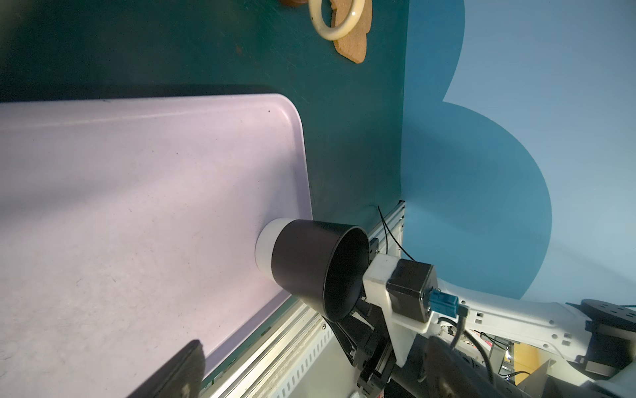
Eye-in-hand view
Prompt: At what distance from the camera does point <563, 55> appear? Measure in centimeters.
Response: Estimated at 40 cm.

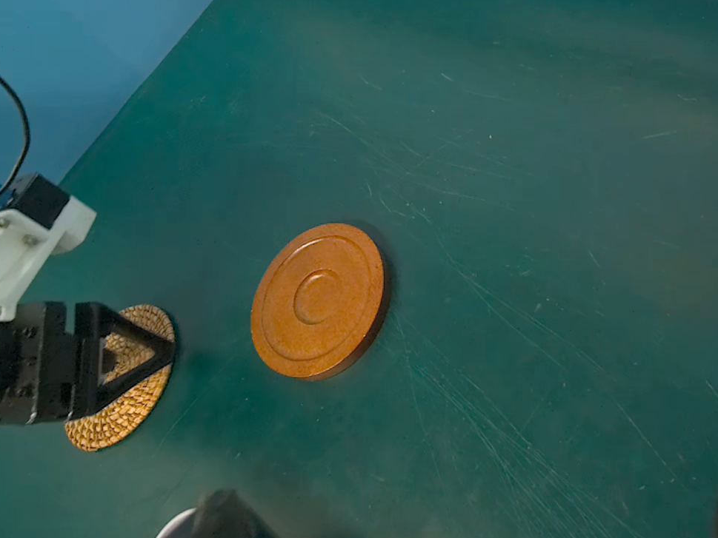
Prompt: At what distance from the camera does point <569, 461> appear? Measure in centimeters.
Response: Estimated at 26 cm.

